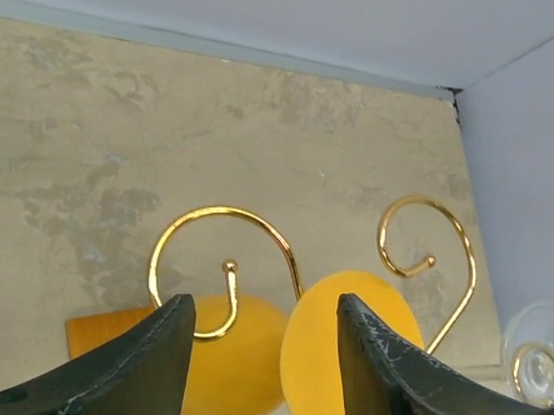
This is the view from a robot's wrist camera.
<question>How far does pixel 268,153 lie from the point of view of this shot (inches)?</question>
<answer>23.7 inches.</answer>
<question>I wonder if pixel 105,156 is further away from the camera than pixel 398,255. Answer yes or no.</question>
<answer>No.</answer>
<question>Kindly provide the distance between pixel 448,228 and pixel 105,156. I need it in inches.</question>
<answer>19.4 inches.</answer>
